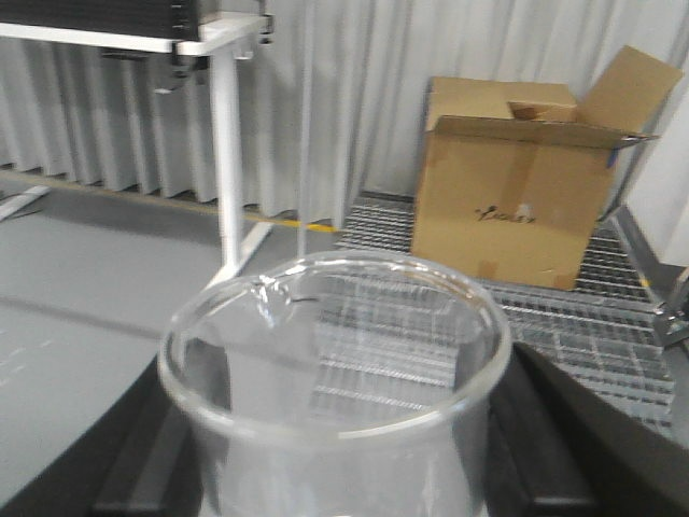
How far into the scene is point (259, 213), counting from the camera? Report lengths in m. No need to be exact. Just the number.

2.30

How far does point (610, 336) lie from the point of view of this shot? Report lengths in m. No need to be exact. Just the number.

1.55

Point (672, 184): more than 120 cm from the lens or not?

yes

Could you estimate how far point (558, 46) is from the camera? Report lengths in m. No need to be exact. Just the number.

1.90

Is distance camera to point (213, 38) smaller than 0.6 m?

no

